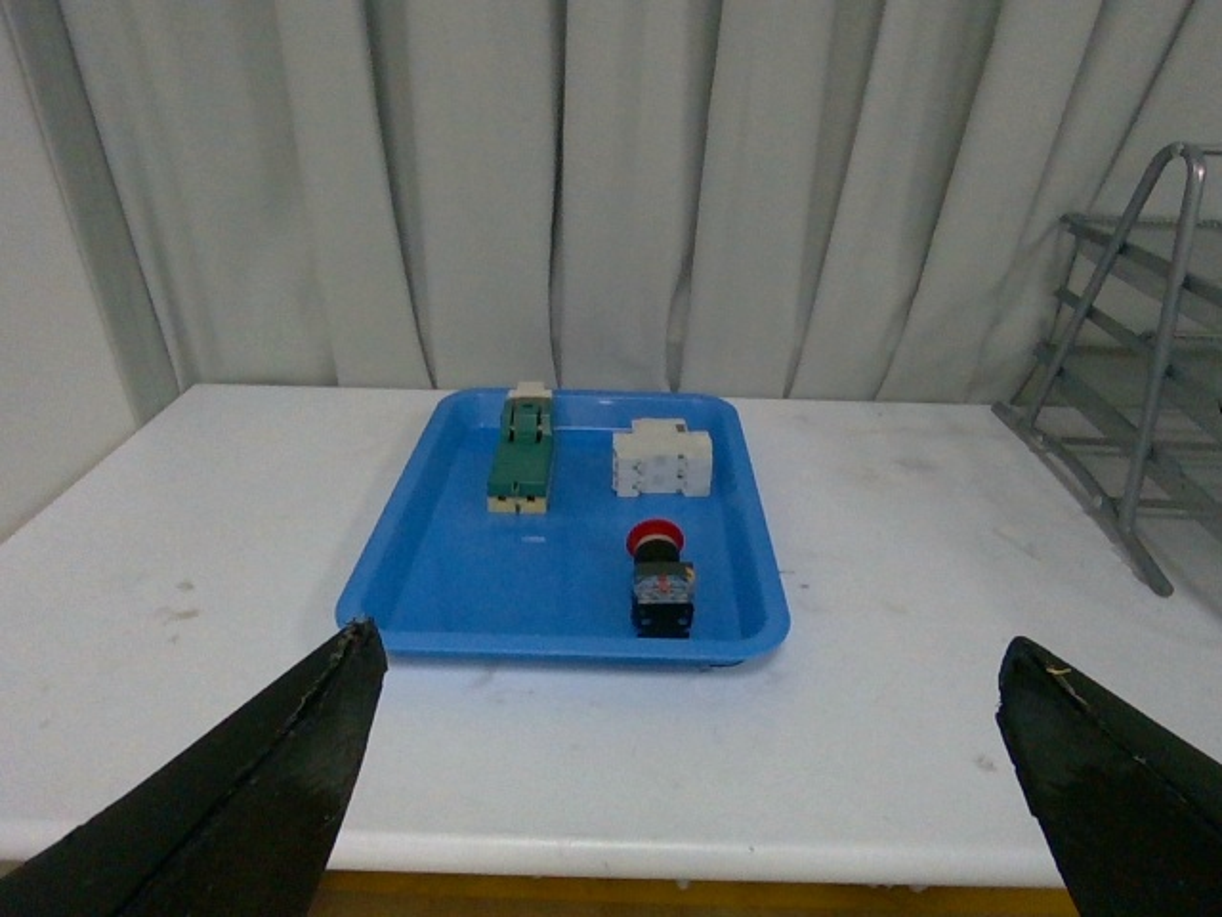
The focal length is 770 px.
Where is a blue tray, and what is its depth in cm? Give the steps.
Location: (461, 575)
Edge pixels: (380, 518), (769, 531)
Span in the image = sqrt((769 - 380)**2 + (531 - 518)**2) = 389 px
Actual span ~ 26.2 cm
Distance from the camera = focal length * actual span / span in the image = 770 * 26.2 / 389 = 51.9 cm
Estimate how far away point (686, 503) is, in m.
0.591
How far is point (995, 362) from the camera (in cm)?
72.0
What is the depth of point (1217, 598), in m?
0.506
